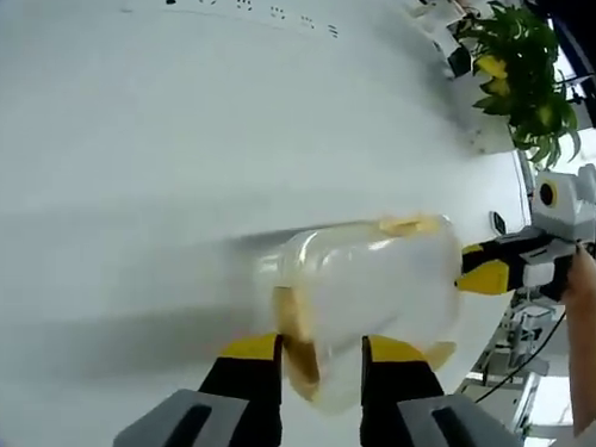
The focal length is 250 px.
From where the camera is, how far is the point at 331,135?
22.2 centimetres

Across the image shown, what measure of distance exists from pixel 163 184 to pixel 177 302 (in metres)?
0.074

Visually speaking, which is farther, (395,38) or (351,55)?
(395,38)

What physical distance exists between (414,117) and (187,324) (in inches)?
14.31

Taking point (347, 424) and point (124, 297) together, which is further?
point (347, 424)

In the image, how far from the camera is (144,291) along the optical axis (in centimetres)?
13.1

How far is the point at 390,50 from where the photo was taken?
1.033 ft

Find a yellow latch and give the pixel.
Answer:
(405, 224)

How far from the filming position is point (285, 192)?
191 millimetres

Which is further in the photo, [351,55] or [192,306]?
[351,55]

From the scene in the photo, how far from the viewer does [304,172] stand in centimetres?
20.2

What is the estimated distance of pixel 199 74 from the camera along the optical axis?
162mm

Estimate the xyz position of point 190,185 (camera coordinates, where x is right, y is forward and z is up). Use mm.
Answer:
(-72, 154, 24)

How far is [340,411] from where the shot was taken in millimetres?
187

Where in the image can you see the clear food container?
[364,287]

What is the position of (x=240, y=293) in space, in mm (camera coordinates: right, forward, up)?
(-40, 163, -47)

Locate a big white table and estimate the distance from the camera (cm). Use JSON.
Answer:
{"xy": [185, 138], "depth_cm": 15.4}

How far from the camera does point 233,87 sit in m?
0.176

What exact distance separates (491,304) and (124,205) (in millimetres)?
636

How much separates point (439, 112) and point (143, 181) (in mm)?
453
